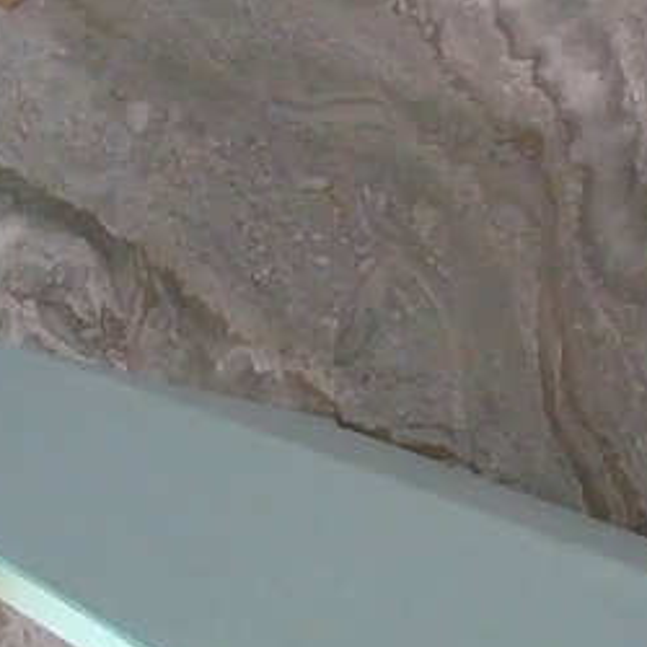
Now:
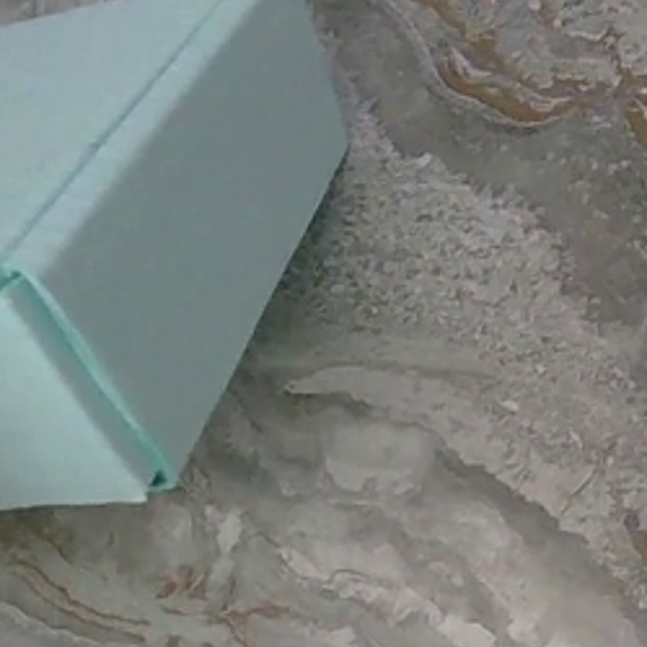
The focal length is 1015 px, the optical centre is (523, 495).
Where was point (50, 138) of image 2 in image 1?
moved
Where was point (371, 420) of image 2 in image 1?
out of view
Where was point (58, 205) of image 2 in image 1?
moved
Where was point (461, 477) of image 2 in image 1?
out of view
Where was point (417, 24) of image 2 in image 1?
out of view
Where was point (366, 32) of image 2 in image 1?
out of view
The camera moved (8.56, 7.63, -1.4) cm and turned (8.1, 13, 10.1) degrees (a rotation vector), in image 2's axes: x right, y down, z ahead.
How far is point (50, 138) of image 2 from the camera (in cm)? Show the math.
In image 1: it moved, so can't triangulate
Depth by eye: about 15.8 cm
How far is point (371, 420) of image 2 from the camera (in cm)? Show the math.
In image 1: out of view, so can't triangulate
Depth by eye: about 21.2 cm
